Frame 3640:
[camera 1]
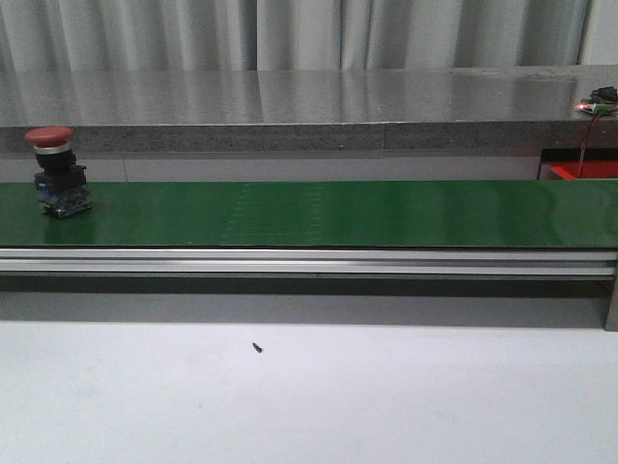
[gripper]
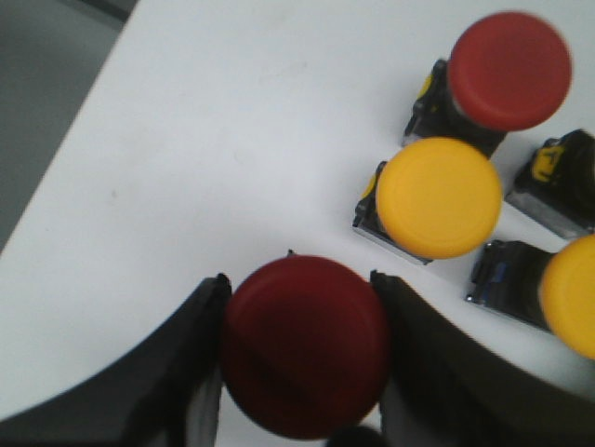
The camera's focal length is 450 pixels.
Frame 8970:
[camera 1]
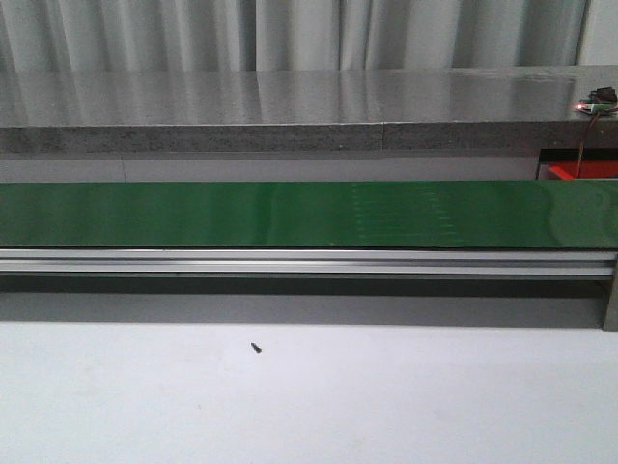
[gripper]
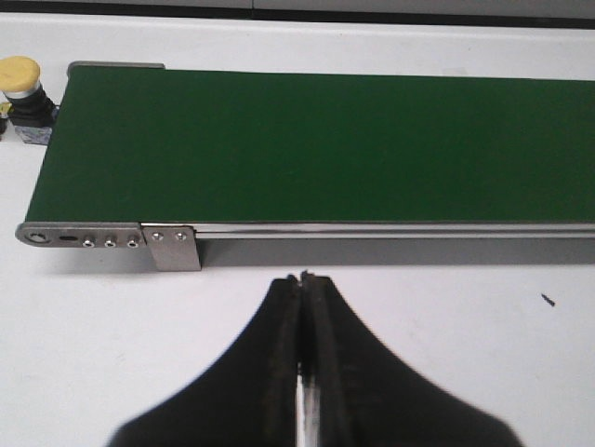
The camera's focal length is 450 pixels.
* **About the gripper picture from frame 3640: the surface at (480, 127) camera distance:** 15.7 cm
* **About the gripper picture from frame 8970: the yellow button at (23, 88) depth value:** 36.4 cm
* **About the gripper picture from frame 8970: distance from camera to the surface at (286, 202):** 33.0 cm
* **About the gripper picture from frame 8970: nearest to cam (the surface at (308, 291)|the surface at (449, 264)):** the surface at (308, 291)
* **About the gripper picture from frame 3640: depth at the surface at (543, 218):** 20.5 cm
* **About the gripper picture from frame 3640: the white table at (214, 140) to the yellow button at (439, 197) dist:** 12.3 cm
